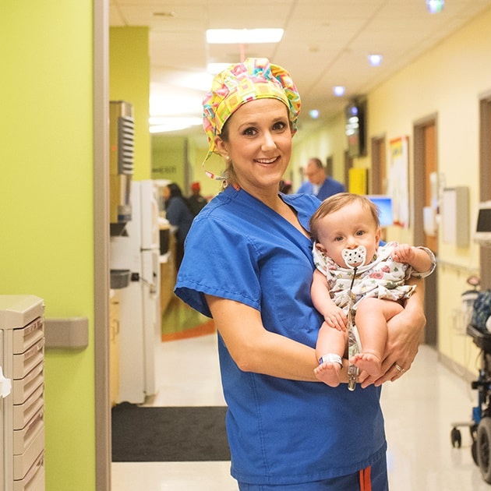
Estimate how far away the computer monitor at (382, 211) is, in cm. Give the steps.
Edges: (378, 195), (391, 225)
Actual size ≈ 34.2 cm
Size in the image = √((391 - 378)² + (225 - 195)²) = 33 px
Focal length ≈ 880 px
Distance from the camera = focal length × actual size / size in the image = 880 × 34.2 / 33 = 912.0 cm
